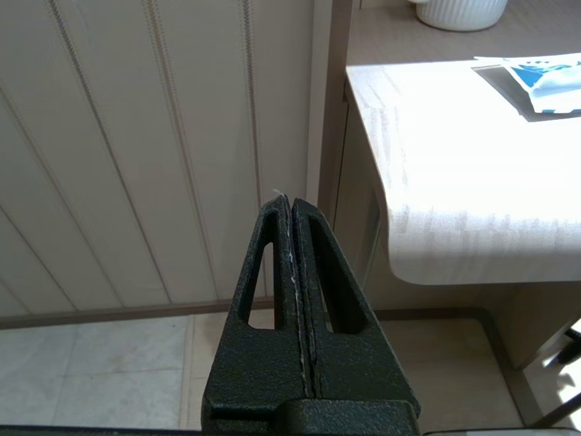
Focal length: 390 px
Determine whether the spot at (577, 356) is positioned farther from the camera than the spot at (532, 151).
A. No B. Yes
B
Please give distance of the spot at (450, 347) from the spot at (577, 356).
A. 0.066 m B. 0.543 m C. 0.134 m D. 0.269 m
D
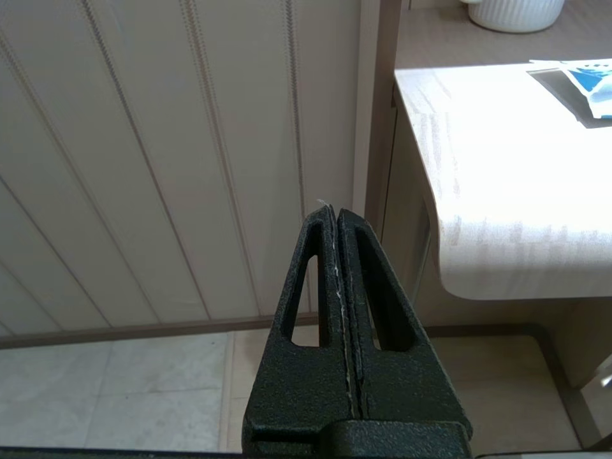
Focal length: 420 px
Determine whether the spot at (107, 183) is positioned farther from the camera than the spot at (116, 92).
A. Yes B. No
A
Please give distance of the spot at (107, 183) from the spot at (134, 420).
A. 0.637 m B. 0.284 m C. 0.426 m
A
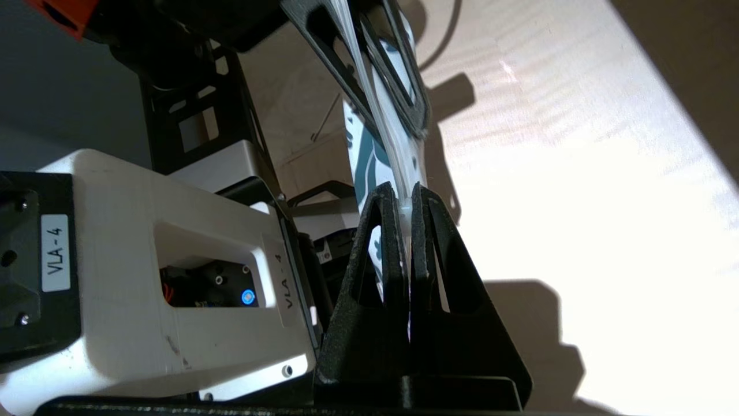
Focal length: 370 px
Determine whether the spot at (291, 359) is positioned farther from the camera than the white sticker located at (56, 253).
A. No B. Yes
B
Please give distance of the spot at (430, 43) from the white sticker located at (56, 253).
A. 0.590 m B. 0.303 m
B
